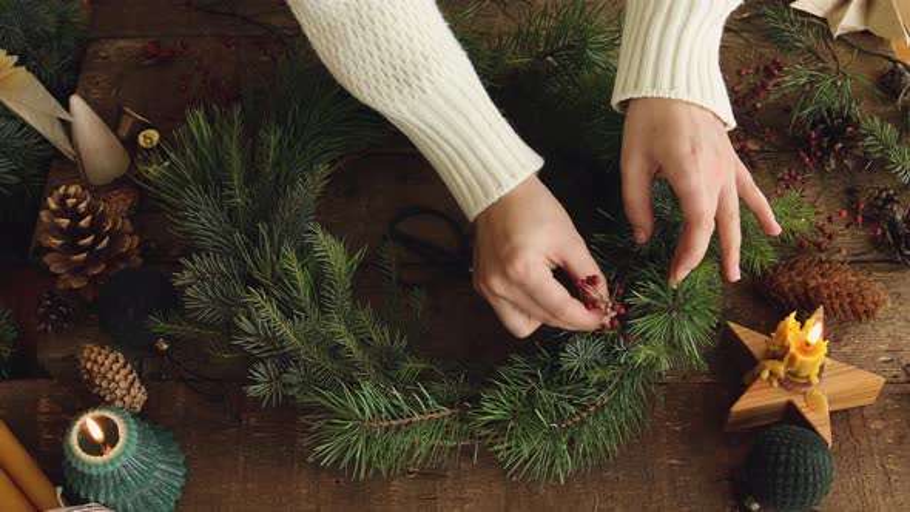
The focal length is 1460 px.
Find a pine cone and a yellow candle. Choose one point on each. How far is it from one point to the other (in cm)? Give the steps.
Pine cone: pixel (822, 289), depth ≈ 130.3 cm
Yellow candle: pixel (807, 353), depth ≈ 123.6 cm
Gap across the image ≈ 6.1 cm
Depth gap = 130.3 - 123.6 = 6.7 cm
Straight-line distance = √(gap across the image² + depth gap²) = √(6.1² + 6.7²) = 9.1 cm
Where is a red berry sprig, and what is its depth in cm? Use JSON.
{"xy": [603, 303], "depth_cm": 118.9}
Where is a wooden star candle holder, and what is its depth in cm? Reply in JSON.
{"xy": [796, 389], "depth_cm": 125.3}
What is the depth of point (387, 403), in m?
1.212
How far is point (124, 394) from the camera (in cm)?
125.4
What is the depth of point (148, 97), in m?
1.450
